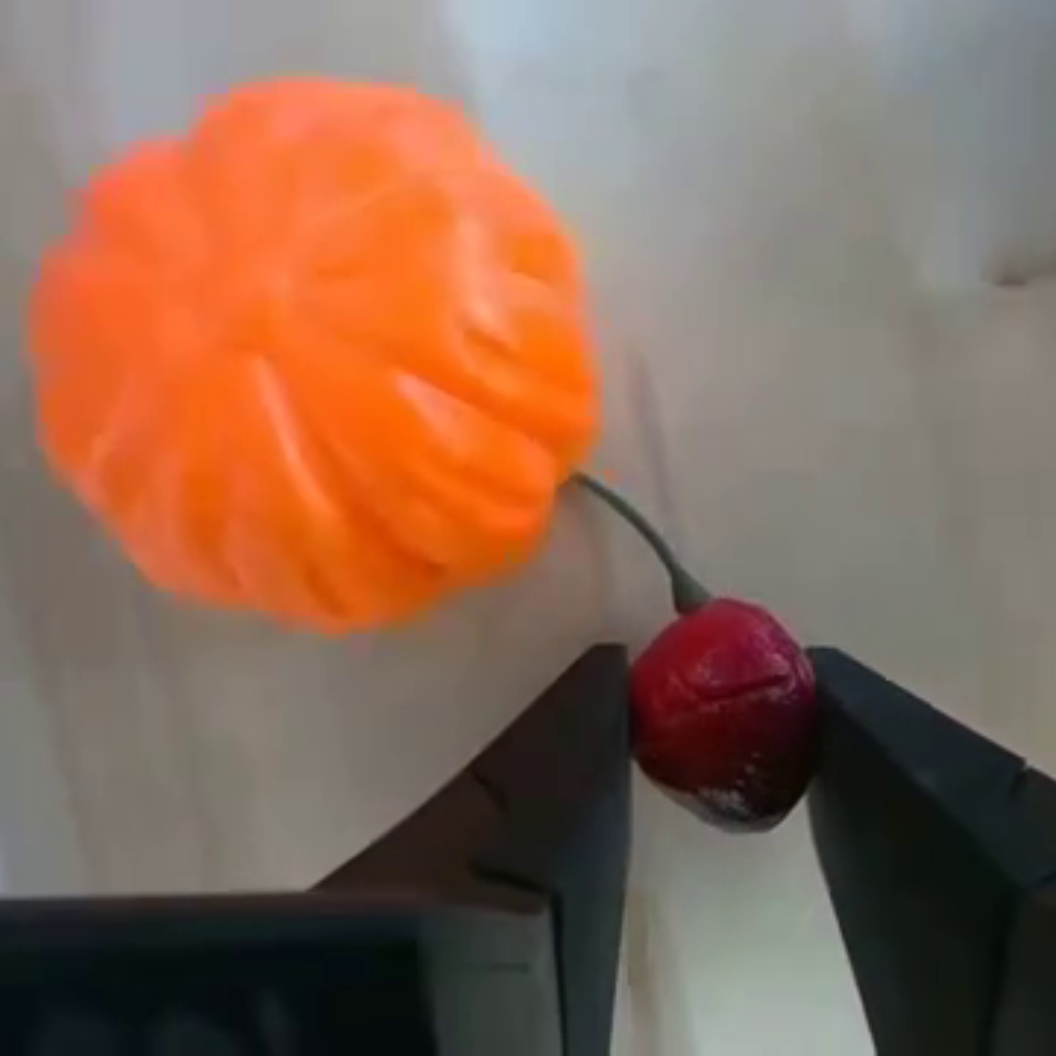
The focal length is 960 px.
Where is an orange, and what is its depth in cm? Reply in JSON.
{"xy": [315, 350], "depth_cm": 8.0}
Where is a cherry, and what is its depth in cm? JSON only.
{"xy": [720, 711], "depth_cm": 9.3}
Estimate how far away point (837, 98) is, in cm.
11.7
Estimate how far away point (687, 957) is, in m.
0.111
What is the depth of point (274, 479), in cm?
8.0
